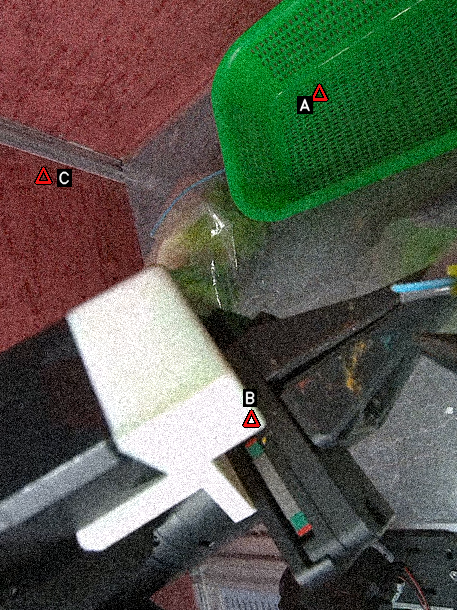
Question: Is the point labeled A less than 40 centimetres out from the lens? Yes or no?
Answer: no

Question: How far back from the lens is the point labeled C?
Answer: The point labeled C sits about 69 centimetres away.

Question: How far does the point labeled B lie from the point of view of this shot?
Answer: About 7 centimetres.

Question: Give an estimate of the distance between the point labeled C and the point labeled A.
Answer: 49 centimetres or so.

